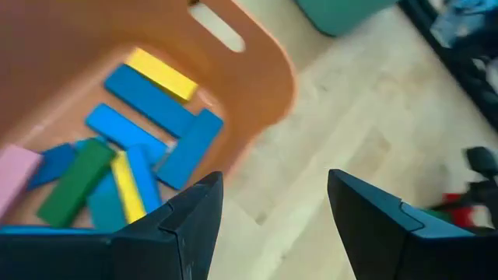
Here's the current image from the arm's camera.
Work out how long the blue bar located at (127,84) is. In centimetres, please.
8.9 cm, roughly.
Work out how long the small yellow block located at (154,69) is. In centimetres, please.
7.3 cm, roughly.
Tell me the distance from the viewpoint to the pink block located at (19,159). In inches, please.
Approximately 7.5 in.
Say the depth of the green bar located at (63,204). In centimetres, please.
Roughly 19.8 cm from the viewpoint.
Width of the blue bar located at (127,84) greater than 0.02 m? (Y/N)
Y
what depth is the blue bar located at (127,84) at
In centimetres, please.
It's roughly 25.0 cm from the lens.
